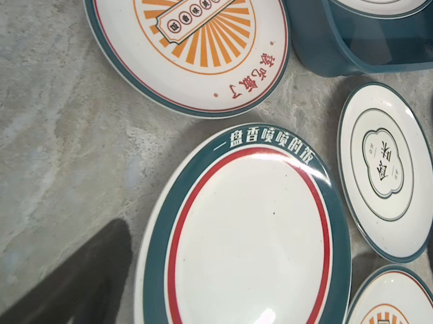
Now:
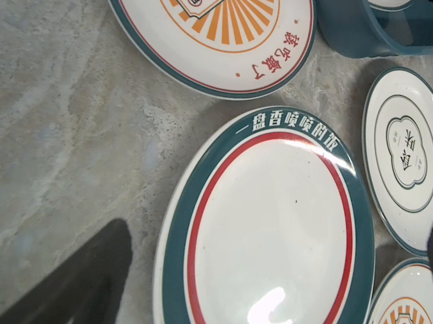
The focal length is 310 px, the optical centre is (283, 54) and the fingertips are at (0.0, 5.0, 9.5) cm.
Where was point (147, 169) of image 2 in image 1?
[129, 186]
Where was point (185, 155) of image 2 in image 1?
[166, 172]
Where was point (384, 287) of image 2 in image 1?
[360, 295]
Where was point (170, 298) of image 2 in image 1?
[151, 308]
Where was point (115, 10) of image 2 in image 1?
[98, 38]
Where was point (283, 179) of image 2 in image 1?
[260, 192]
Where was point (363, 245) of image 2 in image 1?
[340, 254]
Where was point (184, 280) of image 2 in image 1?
[165, 291]
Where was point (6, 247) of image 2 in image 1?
out of view
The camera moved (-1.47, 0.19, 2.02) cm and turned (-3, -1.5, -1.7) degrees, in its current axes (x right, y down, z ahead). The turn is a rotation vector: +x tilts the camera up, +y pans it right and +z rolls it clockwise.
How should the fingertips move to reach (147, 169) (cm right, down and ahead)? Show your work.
Same point in image 1: (129, 186)
Lens distortion: small
With the camera's turn undone = (129, 186) rotated by (3, 1.5, 1.7) degrees = (138, 161)
Disparity in x = 138 − 147 = -9 px, too small to triangulate
Estimated depth ≈ 18.9 cm
Right of the camera ≈ -8.3 cm
Down from the camera ≈ 6.5 cm
Offset = (right, down, depth) − fingertips = (-8.3, 6.5, 18.9) − (0.0, 5.0, 9.5) = (-8.3, 1.5, 9.4) cm
Is that point where the fingertips would close? no
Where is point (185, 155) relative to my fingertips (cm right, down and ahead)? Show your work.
Same point in image 1: (166, 172)
Lens distortion: small
With the camera's turn undone = (166, 172) rotated by (3, 1.5, 1.7) degrees = (174, 149)
Disparity in x = 174 − 185 = -11 px
Pixels from centre = 174 − 283 = -109 px
Depth = (focal length × move right − pixels from centre × move ahead) ÷ disparity = (310 × (-1.47) − (-109) × 2.02) ÷ (-11) = (-455.7 − (-220.18)) ÷ (-11) = -235.52 ÷ (-11) = 21.4 cm
Right of the camera ≈ -6.8 cm
Down from the camera ≈ 6.5 cm
Offset = (right, down, depth) − fingertips = (-6.8, 6.5, 21.4) − (0.0, 5.0, 9.5) = (-6.8, 1.5, 11.9) cm
Is that point where the fingertips would close? no
